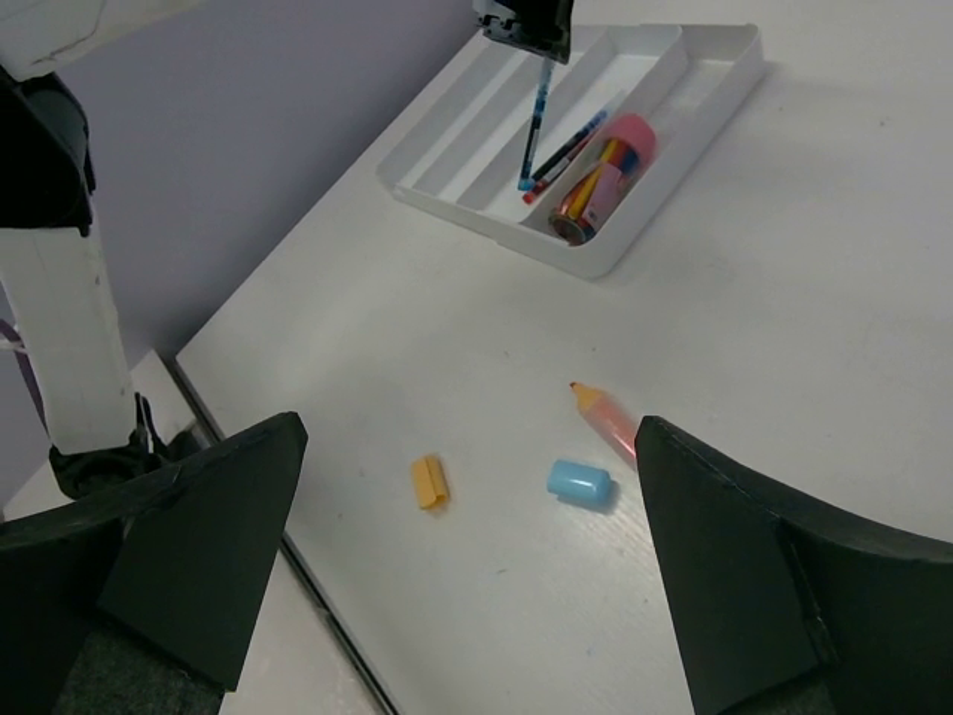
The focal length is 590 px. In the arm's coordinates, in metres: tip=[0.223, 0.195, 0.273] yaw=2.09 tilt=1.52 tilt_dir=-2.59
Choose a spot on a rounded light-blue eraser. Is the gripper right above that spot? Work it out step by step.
Rounded light-blue eraser: at (584, 484)
Where the gripper would land: (684, 627)
Error right in the image ≈ -0.045 m
Error up in the image ≈ 0.088 m
Image right, in the arm's axes = (cos(yaw), sin(yaw)) = (cos(2.09), sin(2.09)) = (-0.496, 0.868)
Image up, in the arm's axes = (-sin(yaw), cos(yaw)) = (-0.868, -0.496)
Move = error right × image right + error up × image up = -0.045 × (-0.496, 0.868) + 0.088 × (-0.868, -0.496) = (-0.054, -0.083) m
Goal = tip + move = (0.223, 0.195) + (-0.054, -0.083) = (0.169, 0.112) m
Length of the move = √((-0.054)² + (-0.083)²) = 0.099 m
Lined up (within 0.02 m)? 0.099 ≥ 0.02, so no
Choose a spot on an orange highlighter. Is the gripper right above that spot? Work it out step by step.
Orange highlighter: at (600, 410)
Where the gripper would land: (684, 627)
Error right in the image ≈ -0.031 m
Error up in the image ≈ 0.144 m
Image right, in the arm's axes = (cos(yaw), sin(yaw)) = (cos(2.09), sin(2.09)) = (-0.496, 0.868)
Image up, in the arm's axes = (-sin(yaw), cos(yaw)) = (-0.868, -0.496)
Move = error right × image right + error up × image up = -0.031 × (-0.496, 0.868) + 0.144 × (-0.868, -0.496) = (-0.110, -0.098) m
Goal = tip + move = (0.223, 0.195) + (-0.110, -0.098) = (0.113, 0.097) m
Length of the move = √((-0.110)² + (-0.098)²) = 0.147 m
Lined up (within 0.02 m)? 0.147 ≥ 0.02, so no
